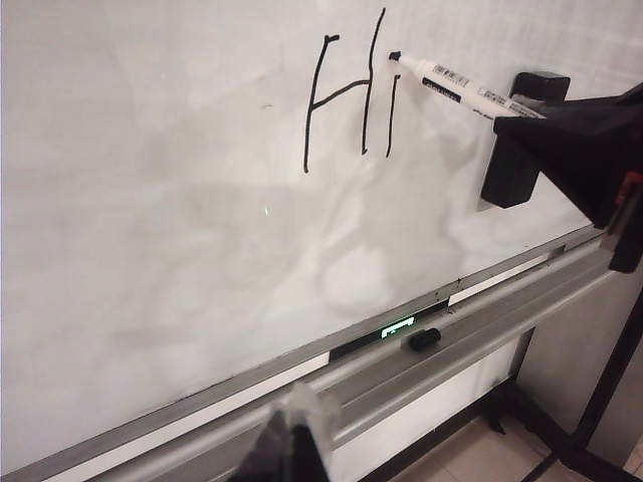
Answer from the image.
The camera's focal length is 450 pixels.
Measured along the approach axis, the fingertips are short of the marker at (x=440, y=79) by 9 in.
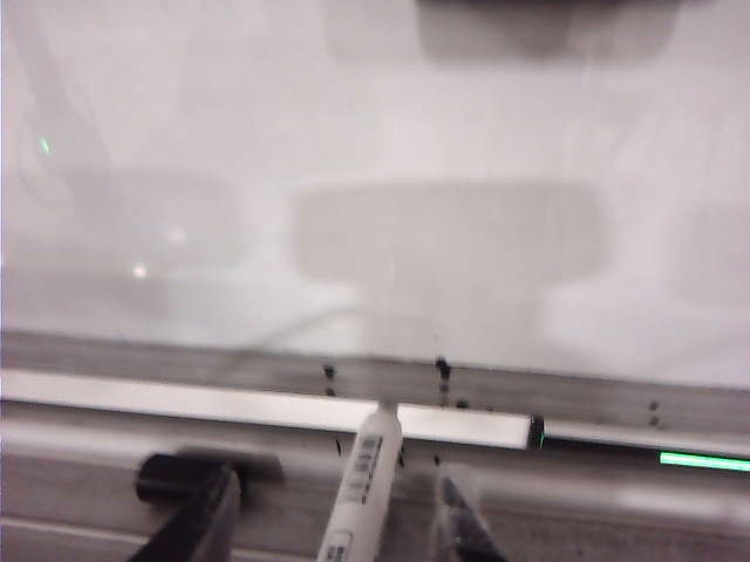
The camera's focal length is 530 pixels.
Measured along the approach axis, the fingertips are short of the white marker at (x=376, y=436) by 2 in.
